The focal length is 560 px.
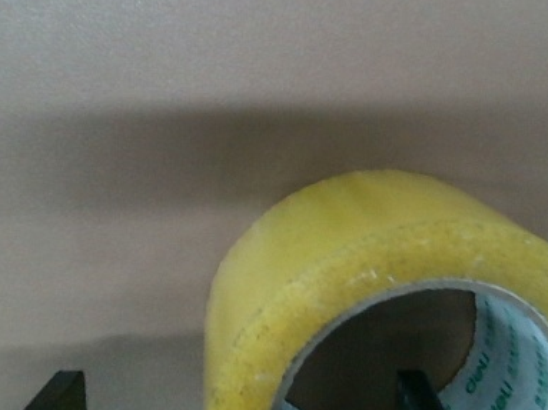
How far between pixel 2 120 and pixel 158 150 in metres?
0.04

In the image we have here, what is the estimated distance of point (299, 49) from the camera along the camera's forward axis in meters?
0.15

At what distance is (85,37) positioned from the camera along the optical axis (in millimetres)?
142

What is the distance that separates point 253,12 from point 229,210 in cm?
5.6

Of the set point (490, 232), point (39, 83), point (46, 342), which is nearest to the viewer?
point (490, 232)

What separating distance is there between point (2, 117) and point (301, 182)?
0.273 ft

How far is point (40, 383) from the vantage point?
168 millimetres

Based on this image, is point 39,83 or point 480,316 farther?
point 480,316

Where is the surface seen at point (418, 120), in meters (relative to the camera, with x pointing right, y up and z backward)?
(0.042, 0.025, -0.161)

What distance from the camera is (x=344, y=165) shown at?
16.2 cm

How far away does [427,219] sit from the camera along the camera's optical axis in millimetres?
125

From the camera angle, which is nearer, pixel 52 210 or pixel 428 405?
pixel 428 405

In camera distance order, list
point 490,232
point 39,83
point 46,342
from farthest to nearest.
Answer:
point 46,342, point 39,83, point 490,232

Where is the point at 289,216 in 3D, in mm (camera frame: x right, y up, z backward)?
(4, -3, -149)

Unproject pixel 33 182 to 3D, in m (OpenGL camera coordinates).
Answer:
(-0.066, 0.006, -0.151)

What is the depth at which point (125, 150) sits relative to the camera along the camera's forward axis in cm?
15.2

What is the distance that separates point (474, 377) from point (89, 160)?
0.14 meters

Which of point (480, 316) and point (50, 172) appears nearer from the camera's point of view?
point (50, 172)

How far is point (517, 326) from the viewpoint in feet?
0.52

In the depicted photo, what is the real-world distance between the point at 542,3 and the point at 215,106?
0.10m

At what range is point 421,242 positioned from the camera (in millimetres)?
122

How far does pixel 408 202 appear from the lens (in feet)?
0.45

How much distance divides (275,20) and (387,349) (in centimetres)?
11.0
